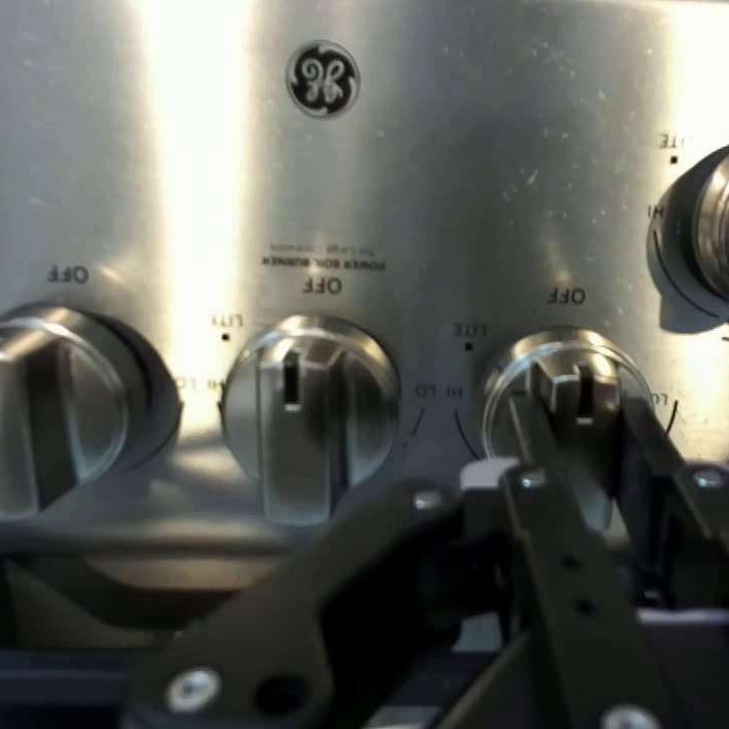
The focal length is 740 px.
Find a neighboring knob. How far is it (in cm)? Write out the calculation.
Position in the image: (45, 373)
Edges: (27, 307), (68, 490)
Apparent size = √((68 - 27)² + (490 - 307)²) = 188 px
Actual size ≈ 4.3 cm
Depth = focal length × actual size / apparent size = 740 × 4.3 / 188 = 16.9 cm
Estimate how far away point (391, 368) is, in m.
0.18
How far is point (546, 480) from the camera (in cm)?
12.6
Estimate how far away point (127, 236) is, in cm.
18.0
